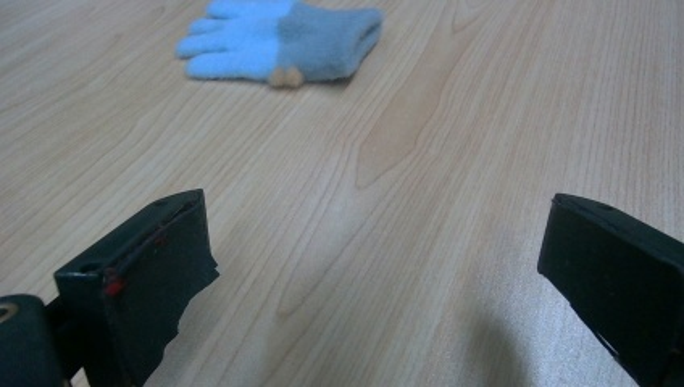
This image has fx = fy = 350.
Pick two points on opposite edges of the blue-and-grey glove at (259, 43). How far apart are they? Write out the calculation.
Actual span ≈ 12.5 cm
Edges: (179, 43), (376, 43)
Span in pixels = 376 - 179 = 197 px
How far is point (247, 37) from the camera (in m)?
0.21
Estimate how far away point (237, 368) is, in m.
0.11
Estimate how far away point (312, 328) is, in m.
0.11
